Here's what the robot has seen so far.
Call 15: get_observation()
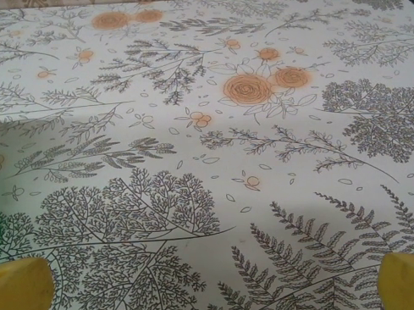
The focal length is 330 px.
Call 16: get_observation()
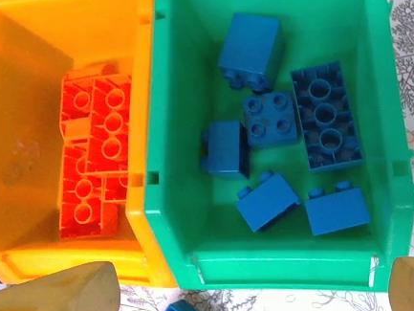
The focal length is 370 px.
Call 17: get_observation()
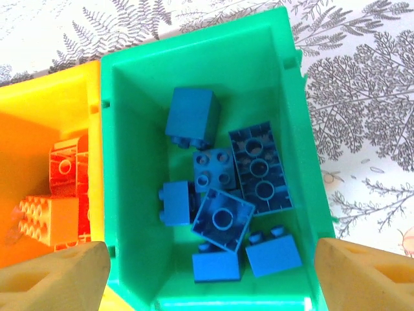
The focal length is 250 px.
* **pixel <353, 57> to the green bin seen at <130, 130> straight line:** 18.0 cm.
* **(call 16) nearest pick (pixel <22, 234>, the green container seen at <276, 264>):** The green container seen at <276, 264>.
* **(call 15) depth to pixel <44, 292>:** 9.2 cm.
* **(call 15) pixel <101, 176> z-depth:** 21.7 cm.
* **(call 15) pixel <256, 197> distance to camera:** 20.4 cm.
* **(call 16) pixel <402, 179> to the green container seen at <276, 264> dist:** 7.9 cm.
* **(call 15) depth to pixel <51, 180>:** 21.5 cm.
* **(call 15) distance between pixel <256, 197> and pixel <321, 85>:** 12.7 cm.
